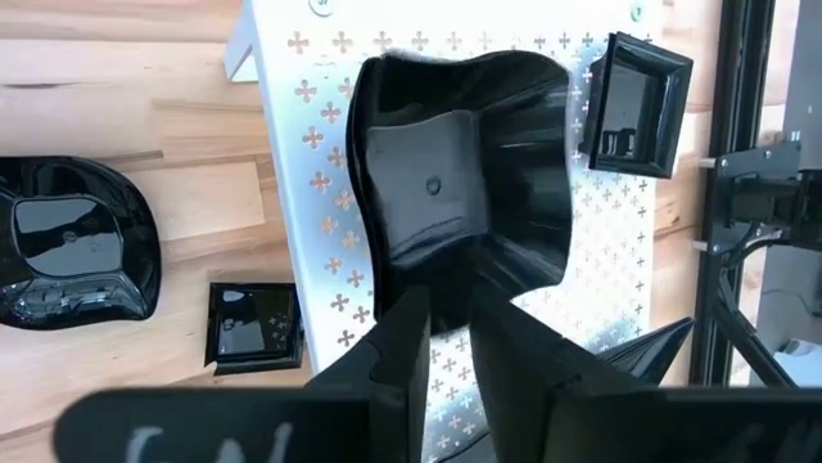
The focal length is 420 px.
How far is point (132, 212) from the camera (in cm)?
22.7
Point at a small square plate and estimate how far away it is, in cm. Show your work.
Pixel: (254, 332)
Edge pixels: (254, 283), (254, 371)
Apparent span = 371 - 283 = 88 px
True span ≈ 6.0 cm
Depth = focal length * true span / apparent span = 420 * 6.0 / 88 = 28.6 cm
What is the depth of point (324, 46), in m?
0.147
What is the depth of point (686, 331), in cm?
24.9
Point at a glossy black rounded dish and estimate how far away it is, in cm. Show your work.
Pixel: (81, 268)
Edge pixels: (80, 158), (80, 324)
Apparent span = 324 - 158 = 166 px
True span ≈ 8.6 cm
Depth = focal length * true span / apparent span = 420 * 8.6 / 166 = 21.8 cm
